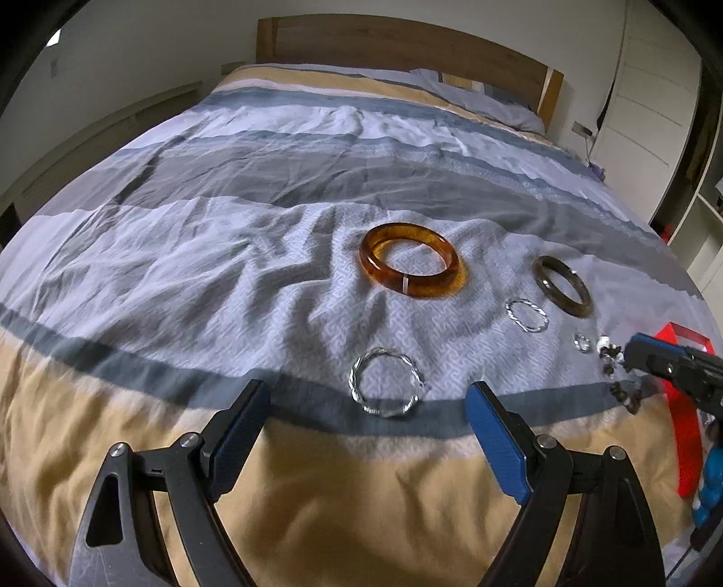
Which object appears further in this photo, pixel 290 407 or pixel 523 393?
pixel 523 393

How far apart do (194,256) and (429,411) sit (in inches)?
7.69

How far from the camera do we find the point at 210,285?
0.538 ft

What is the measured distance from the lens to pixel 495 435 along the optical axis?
8.1 cm

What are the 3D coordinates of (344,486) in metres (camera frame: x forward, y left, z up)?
(0.104, 0.010, -0.079)

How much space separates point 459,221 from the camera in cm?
25.8

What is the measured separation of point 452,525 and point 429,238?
0.204 metres

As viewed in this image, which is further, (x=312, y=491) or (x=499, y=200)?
(x=499, y=200)

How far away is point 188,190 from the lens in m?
0.247

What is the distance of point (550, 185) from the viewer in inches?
17.63

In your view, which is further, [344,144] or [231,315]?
[344,144]

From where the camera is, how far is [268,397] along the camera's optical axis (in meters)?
0.113

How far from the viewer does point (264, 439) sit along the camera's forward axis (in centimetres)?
11.1

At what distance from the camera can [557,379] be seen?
6.10 inches

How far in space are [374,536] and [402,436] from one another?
0.172 ft

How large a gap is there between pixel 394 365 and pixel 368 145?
0.368 m

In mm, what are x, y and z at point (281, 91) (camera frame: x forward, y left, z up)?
(771, 319, 803)

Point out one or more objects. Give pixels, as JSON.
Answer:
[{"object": "twisted silver bangle", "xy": [386, 382]}]
